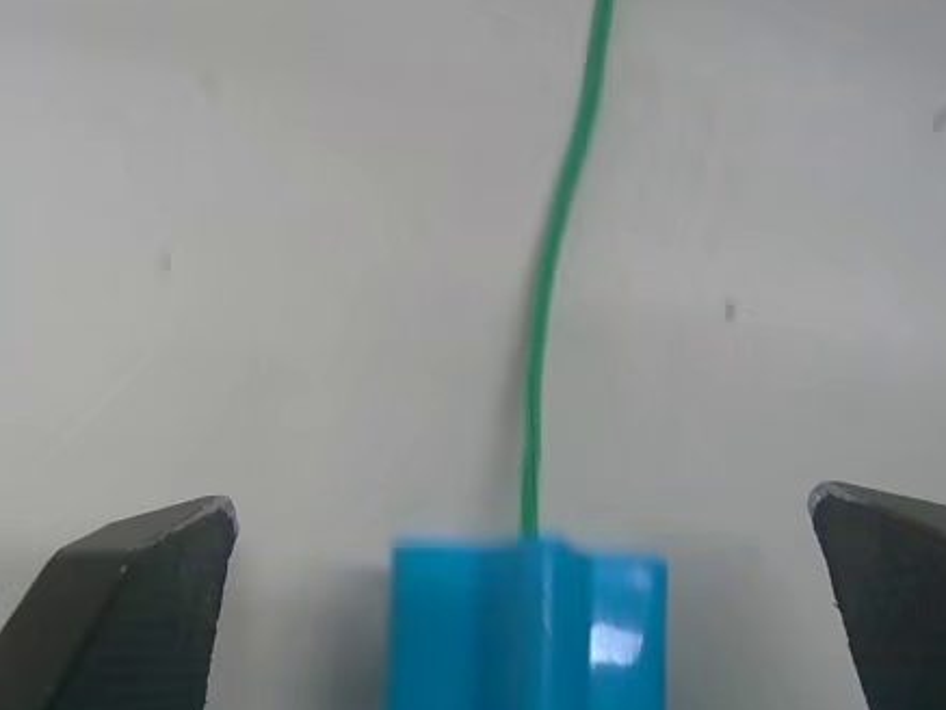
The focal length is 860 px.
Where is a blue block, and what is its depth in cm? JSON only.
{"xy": [527, 643], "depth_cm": 8.4}
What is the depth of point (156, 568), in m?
0.077
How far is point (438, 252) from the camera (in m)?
0.125
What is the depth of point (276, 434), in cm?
11.8
